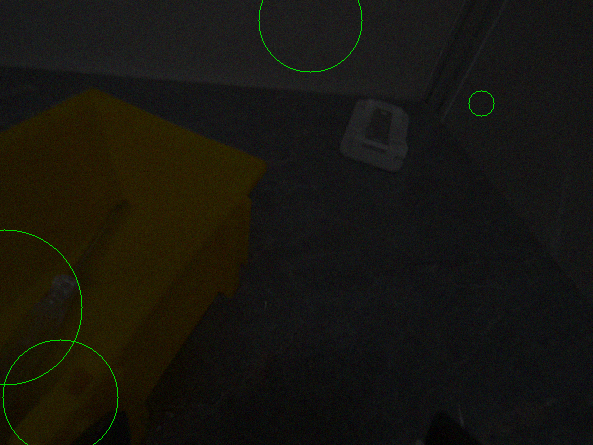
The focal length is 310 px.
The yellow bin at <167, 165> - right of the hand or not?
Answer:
Nope.
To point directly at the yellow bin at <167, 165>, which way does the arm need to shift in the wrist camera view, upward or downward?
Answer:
Up.
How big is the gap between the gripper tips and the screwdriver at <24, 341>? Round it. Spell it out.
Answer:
Fifteen centimetres.
